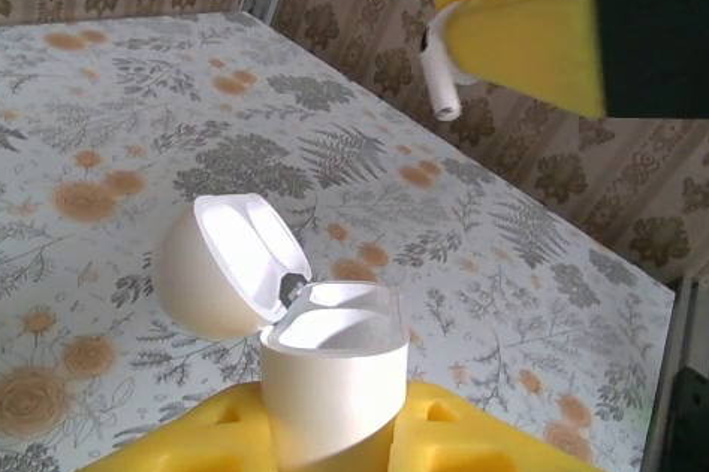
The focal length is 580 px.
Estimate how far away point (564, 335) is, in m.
0.53
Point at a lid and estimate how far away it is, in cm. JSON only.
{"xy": [253, 248], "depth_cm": 8.9}
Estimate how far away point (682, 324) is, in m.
0.62
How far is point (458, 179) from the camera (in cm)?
69.9
